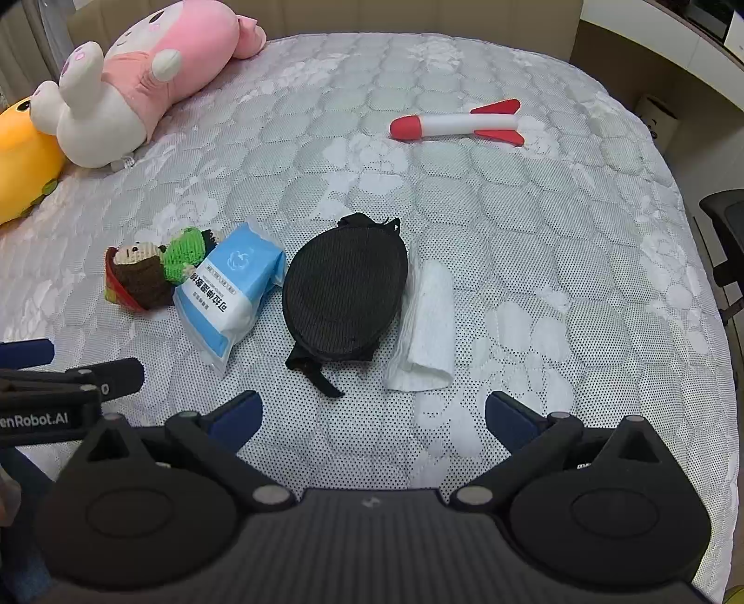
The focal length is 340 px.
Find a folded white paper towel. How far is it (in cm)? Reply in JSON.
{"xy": [426, 328], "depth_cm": 23.6}
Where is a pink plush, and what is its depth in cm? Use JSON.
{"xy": [140, 88], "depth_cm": 33.0}
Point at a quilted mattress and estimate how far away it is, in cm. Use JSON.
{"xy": [535, 223], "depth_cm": 32.4}
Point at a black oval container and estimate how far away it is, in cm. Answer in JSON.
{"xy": [344, 293], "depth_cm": 25.5}
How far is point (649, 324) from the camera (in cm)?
26.4
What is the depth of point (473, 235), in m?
0.32
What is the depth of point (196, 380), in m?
0.26
